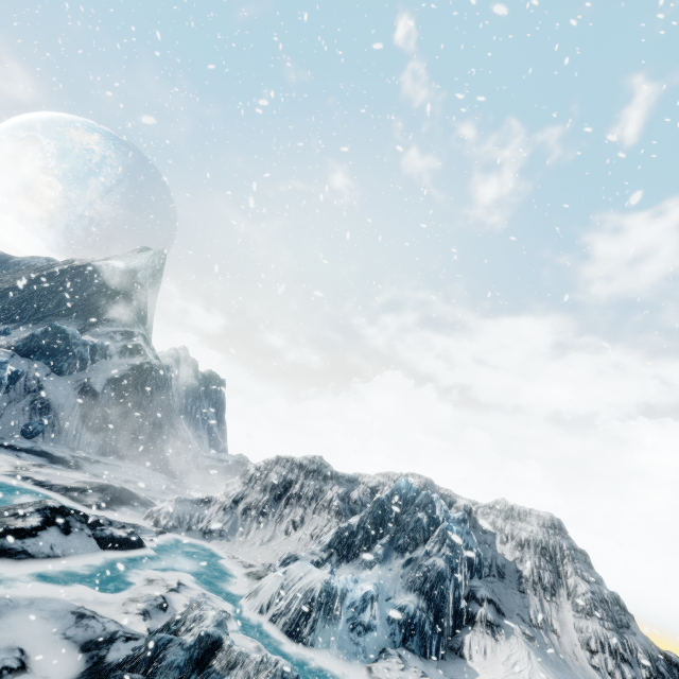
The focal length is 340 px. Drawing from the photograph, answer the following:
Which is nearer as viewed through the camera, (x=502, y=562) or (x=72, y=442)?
(x=502, y=562)

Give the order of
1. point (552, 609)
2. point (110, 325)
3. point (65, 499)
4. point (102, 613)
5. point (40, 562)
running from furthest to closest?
1. point (110, 325)
2. point (65, 499)
3. point (552, 609)
4. point (40, 562)
5. point (102, 613)

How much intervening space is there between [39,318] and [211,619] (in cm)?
5129

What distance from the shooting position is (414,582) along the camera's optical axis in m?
12.4

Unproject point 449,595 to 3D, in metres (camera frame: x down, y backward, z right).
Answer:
(9.10, -12.06, 3.90)

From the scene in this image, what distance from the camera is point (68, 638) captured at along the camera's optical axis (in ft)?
20.1

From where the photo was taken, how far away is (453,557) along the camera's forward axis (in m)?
13.4

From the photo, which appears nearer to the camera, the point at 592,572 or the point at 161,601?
the point at 161,601

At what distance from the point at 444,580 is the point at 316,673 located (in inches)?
235

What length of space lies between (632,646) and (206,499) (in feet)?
59.6

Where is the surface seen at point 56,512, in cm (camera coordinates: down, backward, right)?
(529, -1035, -862)

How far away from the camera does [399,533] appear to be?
1497 centimetres

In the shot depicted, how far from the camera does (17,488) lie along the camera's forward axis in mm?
14602

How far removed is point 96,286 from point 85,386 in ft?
84.0

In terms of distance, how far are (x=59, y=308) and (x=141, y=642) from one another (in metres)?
52.3

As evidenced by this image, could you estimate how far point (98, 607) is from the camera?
24.5 ft

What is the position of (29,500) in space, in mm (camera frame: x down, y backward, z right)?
(6621, -13984, -12783)

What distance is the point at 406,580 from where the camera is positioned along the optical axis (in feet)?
41.1

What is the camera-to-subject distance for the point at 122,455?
31.3 m

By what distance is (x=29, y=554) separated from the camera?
28.2ft

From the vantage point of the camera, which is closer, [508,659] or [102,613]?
[102,613]

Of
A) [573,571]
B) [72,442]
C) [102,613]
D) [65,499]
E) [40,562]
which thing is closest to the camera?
[102,613]

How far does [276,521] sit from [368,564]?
611 cm
